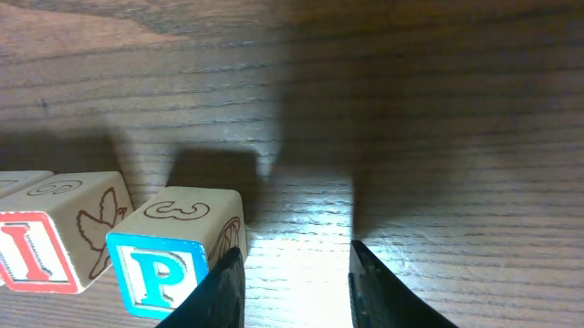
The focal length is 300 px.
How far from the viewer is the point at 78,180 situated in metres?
0.103

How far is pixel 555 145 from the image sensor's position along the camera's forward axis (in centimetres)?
8.1

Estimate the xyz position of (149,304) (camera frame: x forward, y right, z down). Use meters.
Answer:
(0.089, -0.042, 0.043)

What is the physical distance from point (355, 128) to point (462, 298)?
7.2 centimetres

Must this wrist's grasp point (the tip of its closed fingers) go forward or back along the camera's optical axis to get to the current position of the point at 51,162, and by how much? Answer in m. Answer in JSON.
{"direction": "forward", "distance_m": 0.019}

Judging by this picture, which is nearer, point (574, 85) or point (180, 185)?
point (574, 85)

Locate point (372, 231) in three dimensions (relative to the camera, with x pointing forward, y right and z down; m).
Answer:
(0.100, 0.028, 0.023)

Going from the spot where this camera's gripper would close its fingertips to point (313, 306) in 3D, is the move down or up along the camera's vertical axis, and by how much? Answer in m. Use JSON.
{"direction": "down", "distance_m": 0.022}

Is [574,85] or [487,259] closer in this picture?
[574,85]

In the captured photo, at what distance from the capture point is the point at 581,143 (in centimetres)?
7.9

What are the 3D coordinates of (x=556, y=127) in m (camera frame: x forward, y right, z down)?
(0.079, 0.072, -0.010)

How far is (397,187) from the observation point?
9.3cm

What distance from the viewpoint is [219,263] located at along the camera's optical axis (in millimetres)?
80

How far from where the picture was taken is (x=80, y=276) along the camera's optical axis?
0.090m

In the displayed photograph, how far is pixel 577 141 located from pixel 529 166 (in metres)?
0.012

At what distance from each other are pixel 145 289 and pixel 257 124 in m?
0.060

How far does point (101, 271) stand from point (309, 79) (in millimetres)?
92

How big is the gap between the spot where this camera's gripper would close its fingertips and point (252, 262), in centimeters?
2.3

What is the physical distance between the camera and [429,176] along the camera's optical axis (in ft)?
0.295

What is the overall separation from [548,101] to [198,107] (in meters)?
0.100

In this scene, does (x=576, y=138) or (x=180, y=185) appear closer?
(x=576, y=138)

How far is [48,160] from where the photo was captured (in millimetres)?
114

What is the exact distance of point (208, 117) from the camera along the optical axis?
0.096 m

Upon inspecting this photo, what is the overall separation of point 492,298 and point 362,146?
0.231 ft

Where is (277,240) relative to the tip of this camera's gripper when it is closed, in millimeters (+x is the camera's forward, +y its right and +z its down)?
(13, -4, -6)
